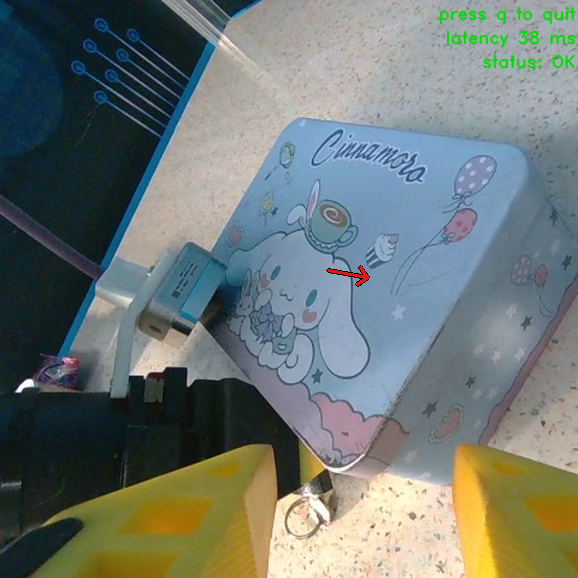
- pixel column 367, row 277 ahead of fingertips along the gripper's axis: 10.0 centimeters.
